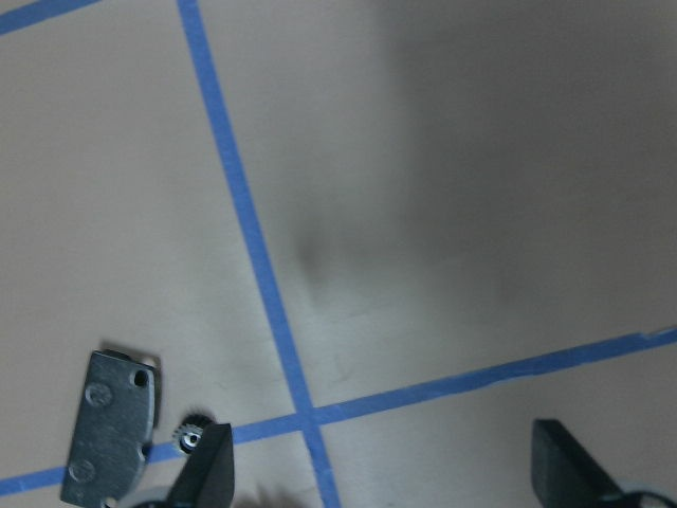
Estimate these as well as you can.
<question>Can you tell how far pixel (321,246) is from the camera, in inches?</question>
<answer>9.9in or so.</answer>
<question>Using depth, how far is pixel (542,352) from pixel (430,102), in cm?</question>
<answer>It comes to 13.8cm.</answer>
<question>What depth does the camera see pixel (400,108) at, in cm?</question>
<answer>It's 24.0cm away.</answer>
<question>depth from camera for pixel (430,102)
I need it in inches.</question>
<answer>9.4in from the camera.</answer>
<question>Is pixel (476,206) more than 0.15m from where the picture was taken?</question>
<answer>Yes.</answer>
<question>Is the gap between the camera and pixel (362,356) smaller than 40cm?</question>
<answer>Yes.</answer>
